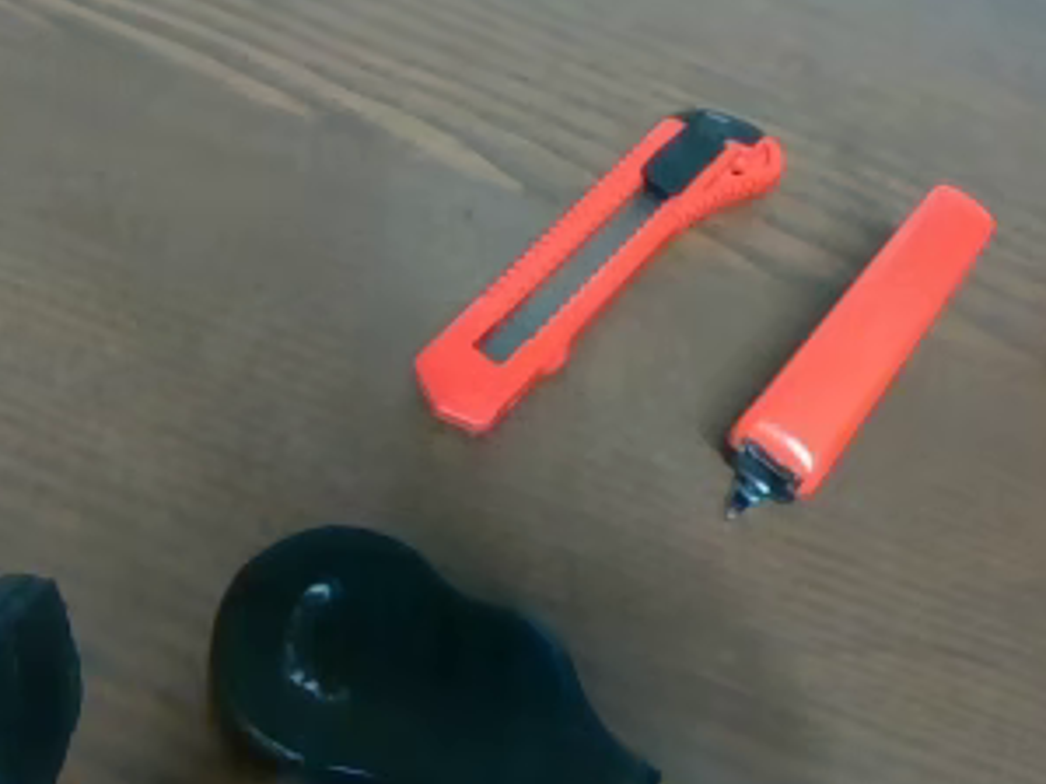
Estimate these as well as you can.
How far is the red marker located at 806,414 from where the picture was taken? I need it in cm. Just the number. 25.6
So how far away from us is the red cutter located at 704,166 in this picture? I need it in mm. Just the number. 325
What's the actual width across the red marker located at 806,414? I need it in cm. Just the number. 2.1
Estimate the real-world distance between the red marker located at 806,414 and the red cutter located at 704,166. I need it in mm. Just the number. 94
